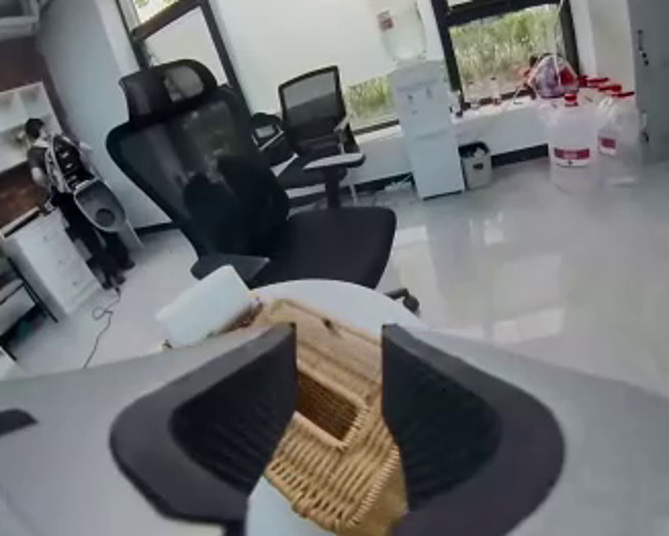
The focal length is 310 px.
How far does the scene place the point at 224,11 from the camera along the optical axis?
1.869 metres

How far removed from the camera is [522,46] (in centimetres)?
163.9

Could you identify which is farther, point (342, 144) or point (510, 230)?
point (342, 144)

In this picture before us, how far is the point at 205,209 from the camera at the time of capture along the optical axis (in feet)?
3.084

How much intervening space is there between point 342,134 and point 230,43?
1.487 m

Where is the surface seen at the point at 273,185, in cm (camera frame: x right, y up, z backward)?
(-24.2, 31.6, -115.9)

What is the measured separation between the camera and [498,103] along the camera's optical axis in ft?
5.861

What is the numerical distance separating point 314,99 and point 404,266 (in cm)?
125.5

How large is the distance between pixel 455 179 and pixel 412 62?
772mm

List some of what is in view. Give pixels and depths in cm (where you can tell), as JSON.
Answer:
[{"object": "white block", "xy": [213, 305], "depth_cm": 33.9}, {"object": "box", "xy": [330, 444]}]

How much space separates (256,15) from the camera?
185.6 centimetres

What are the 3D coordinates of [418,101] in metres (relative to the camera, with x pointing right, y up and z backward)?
(0.490, 0.928, -1.539)

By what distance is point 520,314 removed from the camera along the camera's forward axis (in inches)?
44.40

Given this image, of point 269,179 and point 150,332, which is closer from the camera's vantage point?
point 269,179

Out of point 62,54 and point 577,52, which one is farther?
point 62,54

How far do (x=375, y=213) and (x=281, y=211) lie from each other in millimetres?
389

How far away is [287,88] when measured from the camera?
6.315ft

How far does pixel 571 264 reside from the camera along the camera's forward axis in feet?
3.837
